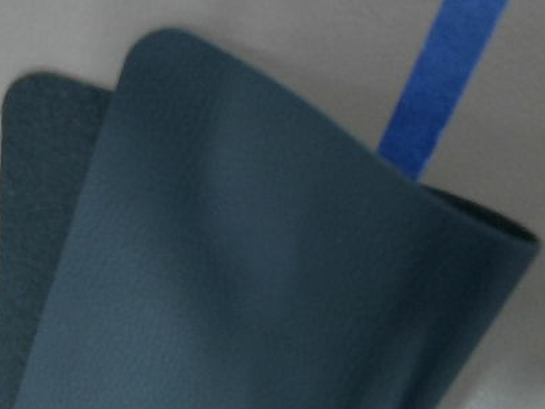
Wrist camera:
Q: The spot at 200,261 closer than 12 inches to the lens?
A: Yes
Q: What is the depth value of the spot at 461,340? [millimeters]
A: 132 millimeters
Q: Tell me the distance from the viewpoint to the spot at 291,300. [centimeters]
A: 13.6 centimeters
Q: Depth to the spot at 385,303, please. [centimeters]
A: 13.1 centimeters
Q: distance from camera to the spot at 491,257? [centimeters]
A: 12.6 centimeters
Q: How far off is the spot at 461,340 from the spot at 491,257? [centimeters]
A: 2.0 centimeters
